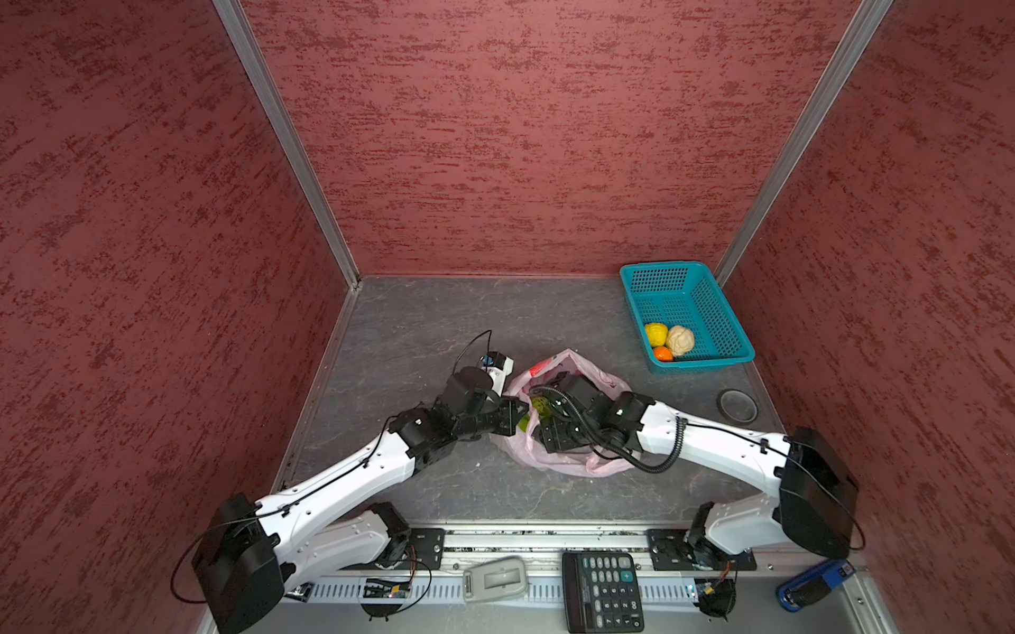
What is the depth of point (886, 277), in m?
0.71
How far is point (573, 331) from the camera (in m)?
1.11
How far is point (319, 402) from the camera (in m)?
0.98
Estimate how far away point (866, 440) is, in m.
0.75
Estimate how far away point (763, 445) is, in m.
0.46
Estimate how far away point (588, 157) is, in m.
0.95
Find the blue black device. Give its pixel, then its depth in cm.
(817, 580), 69.4 cm
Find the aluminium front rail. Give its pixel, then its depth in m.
(542, 548), 0.768 m
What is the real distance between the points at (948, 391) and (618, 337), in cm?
63.6
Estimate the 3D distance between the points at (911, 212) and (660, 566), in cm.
78.3
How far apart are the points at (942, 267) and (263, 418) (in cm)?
129.5
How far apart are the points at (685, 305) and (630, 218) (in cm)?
31.7
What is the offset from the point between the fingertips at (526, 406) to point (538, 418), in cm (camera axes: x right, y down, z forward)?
2.3, 1.5, -3.8
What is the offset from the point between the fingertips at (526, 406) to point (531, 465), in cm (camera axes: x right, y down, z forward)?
0.9, 10.6, -3.7
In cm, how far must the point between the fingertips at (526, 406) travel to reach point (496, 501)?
22.6
